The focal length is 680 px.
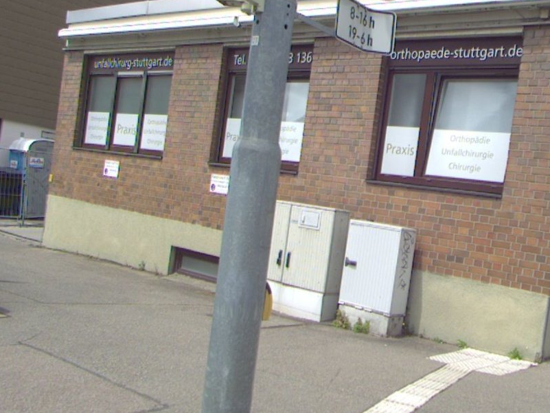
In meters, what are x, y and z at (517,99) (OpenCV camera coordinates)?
(2.75, -1.18, 7.41)

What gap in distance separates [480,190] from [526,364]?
2.01 m

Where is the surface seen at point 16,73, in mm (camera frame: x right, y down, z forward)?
(-7733, -3876, 22660)

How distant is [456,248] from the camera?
25.2ft

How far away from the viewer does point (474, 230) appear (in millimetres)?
7520

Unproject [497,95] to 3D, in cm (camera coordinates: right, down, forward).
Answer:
(269, -130, 794)

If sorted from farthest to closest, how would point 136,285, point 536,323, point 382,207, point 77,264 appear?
point 77,264
point 136,285
point 382,207
point 536,323

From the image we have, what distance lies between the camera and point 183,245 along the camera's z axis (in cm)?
1141

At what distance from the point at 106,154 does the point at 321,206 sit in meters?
5.57

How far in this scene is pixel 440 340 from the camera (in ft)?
25.3

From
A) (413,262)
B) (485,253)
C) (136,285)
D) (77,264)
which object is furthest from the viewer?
(77,264)

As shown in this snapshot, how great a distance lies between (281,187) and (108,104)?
1208 cm

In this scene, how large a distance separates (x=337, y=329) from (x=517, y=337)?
2203 millimetres

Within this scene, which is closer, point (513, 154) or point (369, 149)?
point (513, 154)

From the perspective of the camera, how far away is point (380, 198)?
28.1 ft

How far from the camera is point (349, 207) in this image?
890cm

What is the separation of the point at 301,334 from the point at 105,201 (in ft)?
21.8

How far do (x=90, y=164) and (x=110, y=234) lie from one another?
1.50m

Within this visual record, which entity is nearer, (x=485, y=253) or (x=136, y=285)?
(x=485, y=253)

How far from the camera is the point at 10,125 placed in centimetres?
2276

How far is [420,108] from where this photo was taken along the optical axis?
855 cm

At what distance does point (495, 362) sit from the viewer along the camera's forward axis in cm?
679

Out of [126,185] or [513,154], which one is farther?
[126,185]
